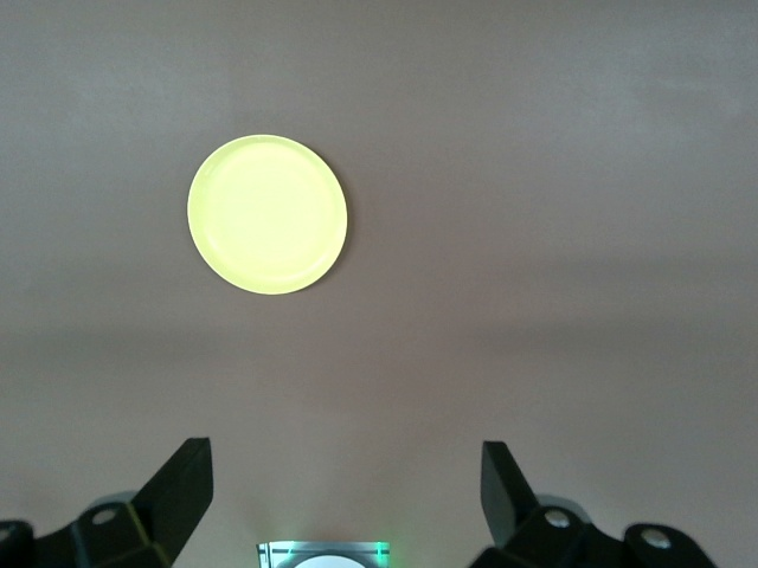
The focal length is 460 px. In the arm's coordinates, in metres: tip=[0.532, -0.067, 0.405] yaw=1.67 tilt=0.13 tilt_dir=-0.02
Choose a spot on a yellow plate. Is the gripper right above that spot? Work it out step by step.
Yellow plate: at (267, 212)
Spot straight below the gripper: (374, 254)
Error right in the image: about -0.127 m
Error up in the image: about 0.053 m
Image right, in the arm's axes = (cos(yaw), sin(yaw)) = (cos(1.67), sin(1.67)) = (-0.099, 0.995)
Image up, in the arm's axes = (-sin(yaw), cos(yaw)) = (-0.995, -0.099)
Move = error right * image right + error up * image up = -0.127 * (-0.099, 0.995) + 0.053 * (-0.995, -0.099) = (-0.040, -0.132) m
Goal = tip + move = (0.532, -0.067) + (-0.040, -0.132) = (0.492, -0.199) m
Length of the move = sqrt((-0.040)^2 + (-0.132)^2) = 0.138 m
Lined up (within 0.02 m)? 0.138 >= 0.02, so no
